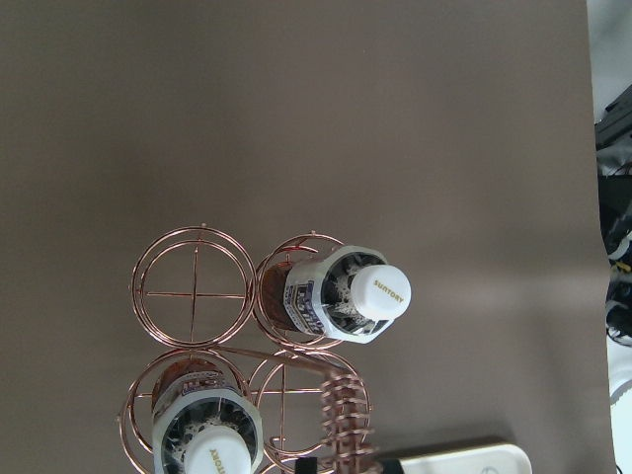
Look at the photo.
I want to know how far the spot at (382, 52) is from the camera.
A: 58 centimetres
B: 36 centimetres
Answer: A
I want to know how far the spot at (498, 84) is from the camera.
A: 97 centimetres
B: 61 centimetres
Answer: B
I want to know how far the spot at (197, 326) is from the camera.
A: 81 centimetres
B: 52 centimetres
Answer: B
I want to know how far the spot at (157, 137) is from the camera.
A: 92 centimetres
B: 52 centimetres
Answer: B
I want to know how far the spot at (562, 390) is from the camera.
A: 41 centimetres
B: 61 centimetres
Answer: B
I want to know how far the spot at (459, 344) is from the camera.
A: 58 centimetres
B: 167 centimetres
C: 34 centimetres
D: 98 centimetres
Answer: A
